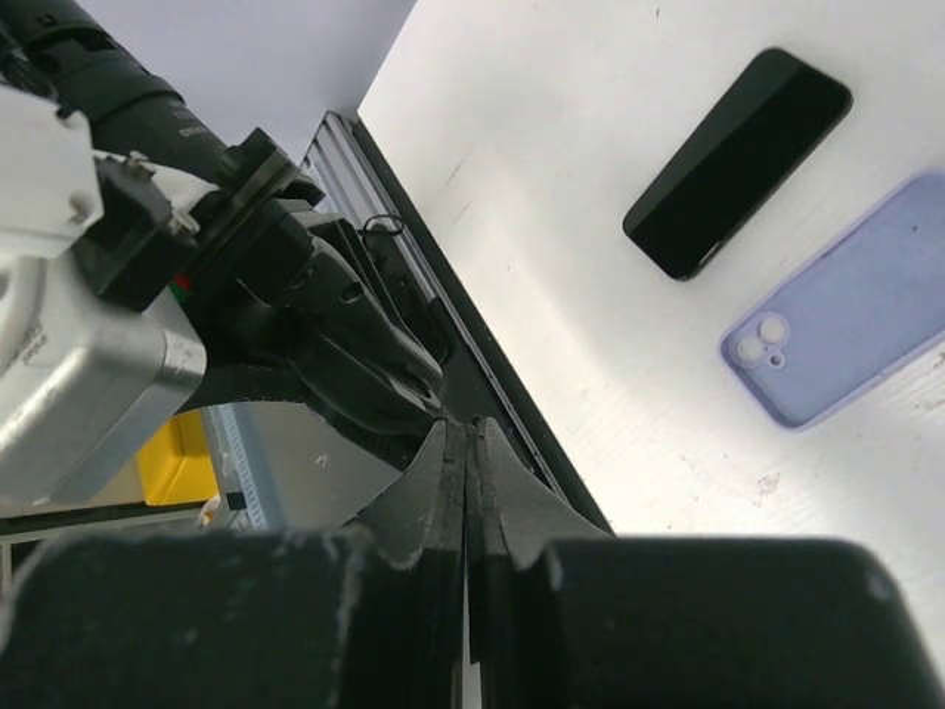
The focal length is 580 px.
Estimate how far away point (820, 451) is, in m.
0.329
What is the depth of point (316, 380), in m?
0.193
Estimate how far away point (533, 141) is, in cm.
49.2
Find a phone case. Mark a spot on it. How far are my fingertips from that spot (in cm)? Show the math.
Where the fingertips would meet: pixel (469, 427), depth ≈ 14.9 cm
Phone case: pixel (861, 310), depth ≈ 31.5 cm
Forward = object depth − fingertip depth = 31.5 − 14.9 = 16.6 cm
Right of the fingertips ≈ 21.6 cm
Down from the fingertips ≈ -4.4 cm
Total distance = √(forward² + right² + down²) = √(16.6² + 21.6² + (-4.4)²) = 27.6 cm
